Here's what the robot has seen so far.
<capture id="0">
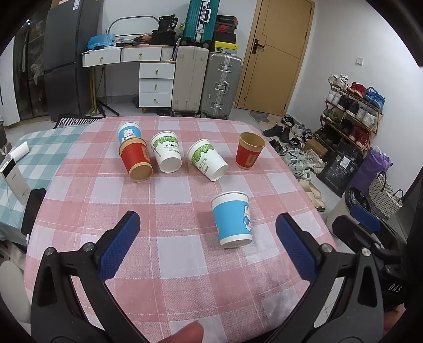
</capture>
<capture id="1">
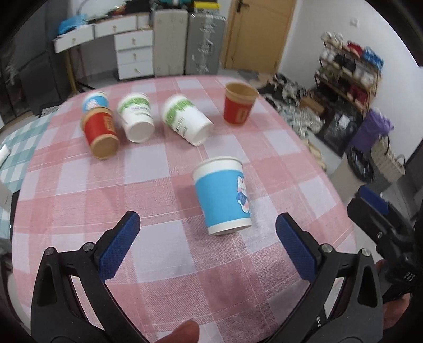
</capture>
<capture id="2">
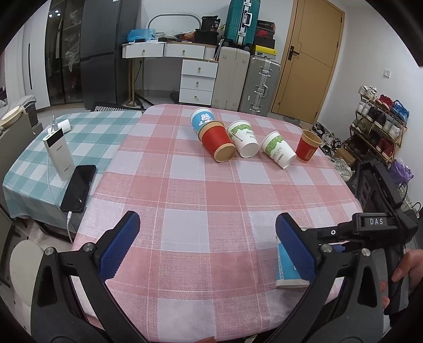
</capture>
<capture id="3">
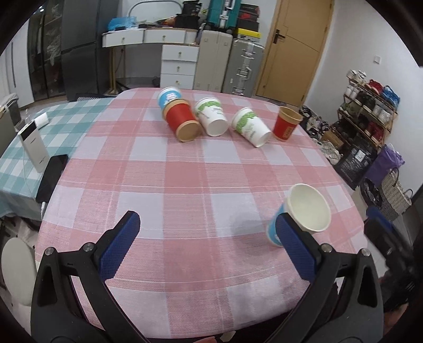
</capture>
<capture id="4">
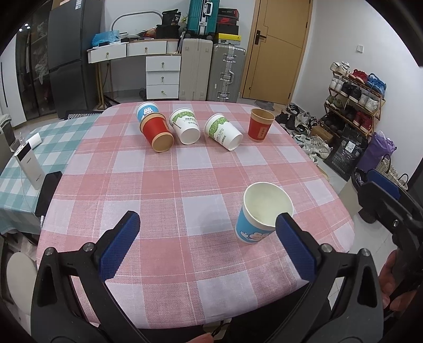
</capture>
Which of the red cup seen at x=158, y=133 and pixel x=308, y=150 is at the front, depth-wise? The red cup seen at x=158, y=133
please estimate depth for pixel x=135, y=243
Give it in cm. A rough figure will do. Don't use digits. Twenty-one centimetres
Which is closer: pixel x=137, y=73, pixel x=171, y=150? Pixel x=171, y=150
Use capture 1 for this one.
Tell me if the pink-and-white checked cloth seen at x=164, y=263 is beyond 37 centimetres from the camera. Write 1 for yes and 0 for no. 0
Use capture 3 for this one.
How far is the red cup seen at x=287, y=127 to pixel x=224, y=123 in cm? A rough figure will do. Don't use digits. Eighteen centimetres
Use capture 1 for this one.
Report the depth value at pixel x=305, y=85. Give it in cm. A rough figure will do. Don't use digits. One hundred seventy-three centimetres
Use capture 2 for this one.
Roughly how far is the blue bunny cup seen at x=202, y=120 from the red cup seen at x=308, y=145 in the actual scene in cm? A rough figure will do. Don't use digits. Thirty-one centimetres
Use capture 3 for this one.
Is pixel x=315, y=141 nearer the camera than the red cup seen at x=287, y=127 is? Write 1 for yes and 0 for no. 0
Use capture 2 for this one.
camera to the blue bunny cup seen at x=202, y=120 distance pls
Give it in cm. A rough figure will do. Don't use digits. Forty-two centimetres
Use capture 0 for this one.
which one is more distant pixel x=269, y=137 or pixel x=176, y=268 Pixel x=269, y=137
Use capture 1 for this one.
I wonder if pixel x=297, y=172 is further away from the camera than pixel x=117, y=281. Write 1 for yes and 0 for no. 1
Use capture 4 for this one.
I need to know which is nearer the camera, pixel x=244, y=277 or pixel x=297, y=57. Pixel x=244, y=277
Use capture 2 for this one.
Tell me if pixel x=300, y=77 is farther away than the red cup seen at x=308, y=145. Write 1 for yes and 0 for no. 1
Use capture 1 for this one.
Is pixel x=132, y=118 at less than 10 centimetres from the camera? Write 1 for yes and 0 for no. 0
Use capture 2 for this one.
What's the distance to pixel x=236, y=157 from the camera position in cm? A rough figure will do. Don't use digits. Forty-one centimetres
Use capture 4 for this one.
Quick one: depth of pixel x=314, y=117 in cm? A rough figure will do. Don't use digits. One hundred seventy-nine centimetres
